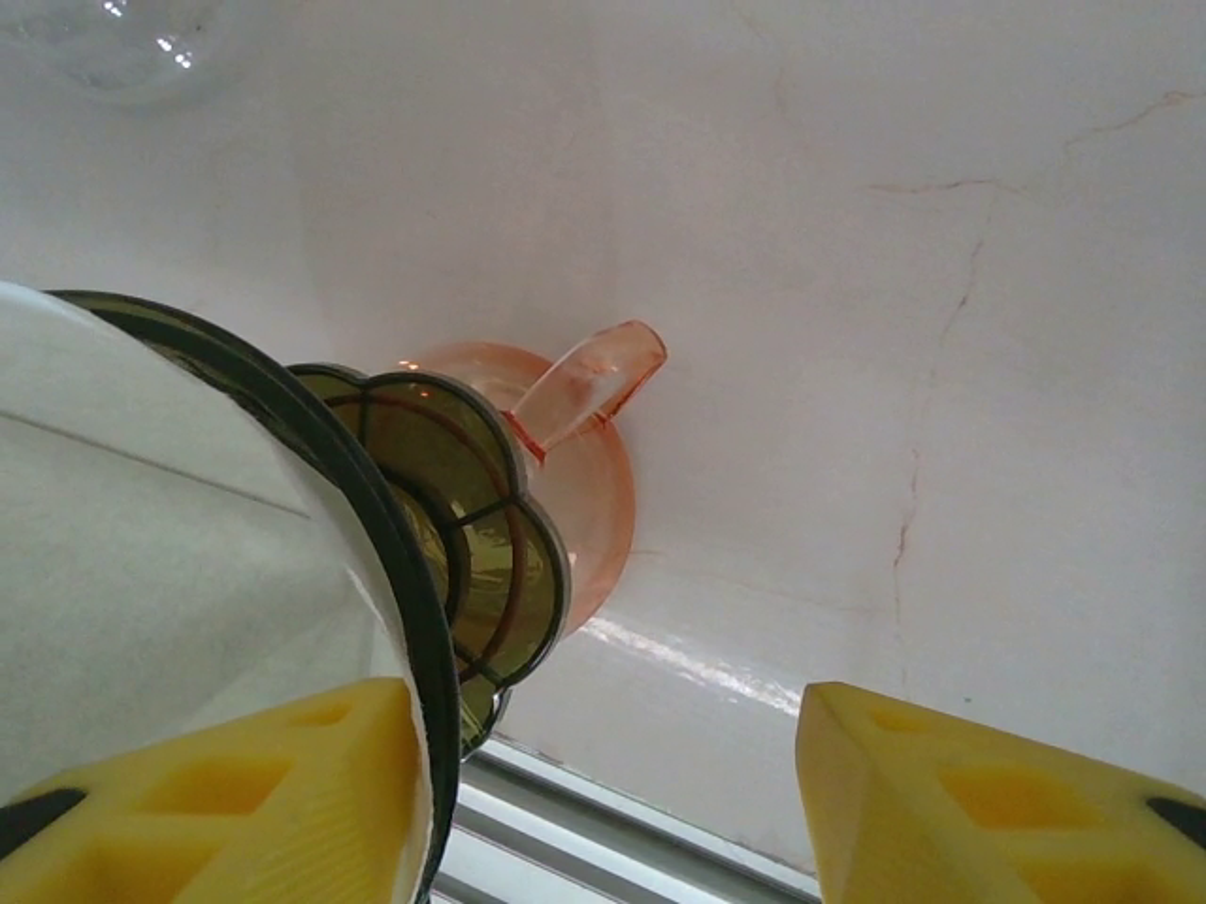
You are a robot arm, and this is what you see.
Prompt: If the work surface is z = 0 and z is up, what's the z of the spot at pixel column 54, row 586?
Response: Approx. 5.9 inches

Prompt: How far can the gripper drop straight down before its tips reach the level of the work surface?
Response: Approx. 6.1 inches

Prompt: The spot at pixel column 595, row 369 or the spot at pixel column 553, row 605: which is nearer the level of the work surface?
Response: The spot at pixel column 595, row 369

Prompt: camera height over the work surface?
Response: Approx. 9.6 inches

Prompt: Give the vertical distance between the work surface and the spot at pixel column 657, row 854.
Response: Approx. 0.0 inches

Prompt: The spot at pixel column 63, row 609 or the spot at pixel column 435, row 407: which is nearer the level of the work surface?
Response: The spot at pixel column 435, row 407

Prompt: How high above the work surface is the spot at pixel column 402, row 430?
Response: Approx. 3.5 inches

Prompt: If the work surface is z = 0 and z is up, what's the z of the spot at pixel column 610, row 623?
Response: Approx. 0.0 inches

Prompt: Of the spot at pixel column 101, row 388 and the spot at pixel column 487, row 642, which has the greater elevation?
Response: The spot at pixel column 101, row 388

